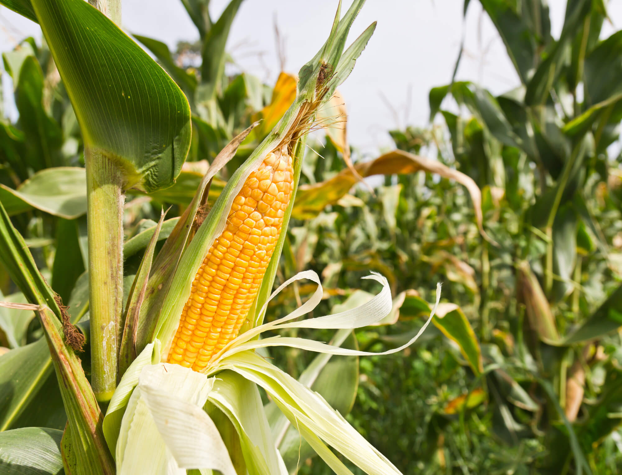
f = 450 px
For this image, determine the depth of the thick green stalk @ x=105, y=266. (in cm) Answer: 26.9
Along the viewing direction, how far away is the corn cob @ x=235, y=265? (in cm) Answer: 30.4
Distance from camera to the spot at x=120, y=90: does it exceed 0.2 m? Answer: Yes.
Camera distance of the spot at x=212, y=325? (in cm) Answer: 31.2
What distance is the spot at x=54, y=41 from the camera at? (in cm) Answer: 25.5
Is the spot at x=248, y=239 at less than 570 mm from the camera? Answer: Yes.
